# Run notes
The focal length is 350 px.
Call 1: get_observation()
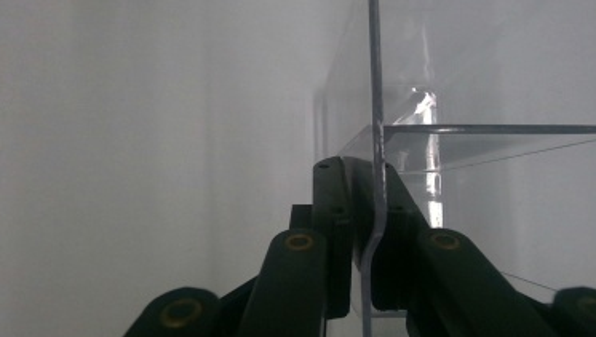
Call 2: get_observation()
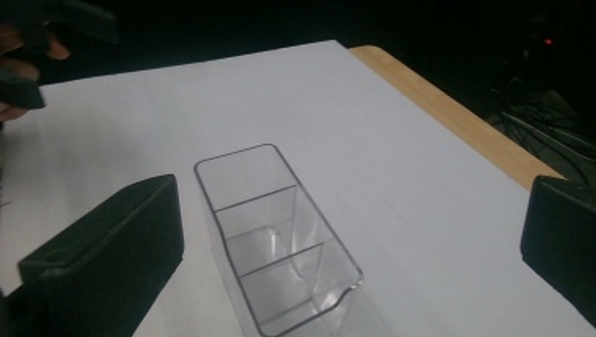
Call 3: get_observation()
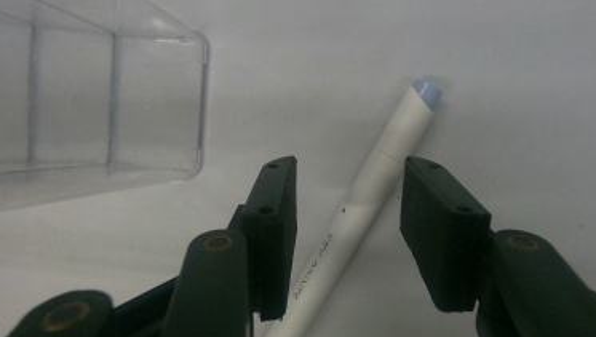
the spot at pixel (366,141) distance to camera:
13 centimetres
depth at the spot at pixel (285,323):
13 centimetres
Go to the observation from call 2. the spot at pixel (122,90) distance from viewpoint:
49 centimetres
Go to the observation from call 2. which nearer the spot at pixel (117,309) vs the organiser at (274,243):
the spot at pixel (117,309)
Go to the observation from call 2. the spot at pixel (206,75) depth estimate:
53 centimetres
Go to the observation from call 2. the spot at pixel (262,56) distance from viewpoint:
60 centimetres
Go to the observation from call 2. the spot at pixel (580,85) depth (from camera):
174 centimetres
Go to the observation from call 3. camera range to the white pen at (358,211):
12 centimetres
